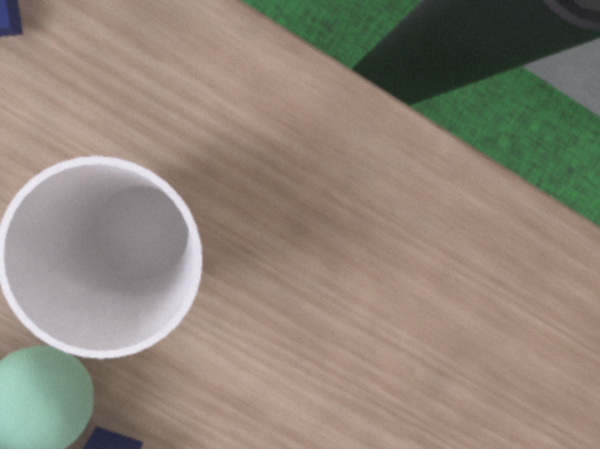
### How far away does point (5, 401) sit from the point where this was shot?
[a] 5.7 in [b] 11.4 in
b

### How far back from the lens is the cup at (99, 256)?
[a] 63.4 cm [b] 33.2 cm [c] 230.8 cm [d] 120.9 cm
b

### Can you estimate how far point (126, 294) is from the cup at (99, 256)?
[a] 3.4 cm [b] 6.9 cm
a

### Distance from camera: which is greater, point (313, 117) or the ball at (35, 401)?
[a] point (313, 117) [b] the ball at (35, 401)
a

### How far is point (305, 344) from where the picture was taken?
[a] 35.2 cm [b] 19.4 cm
a

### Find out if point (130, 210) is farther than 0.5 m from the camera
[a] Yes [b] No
b

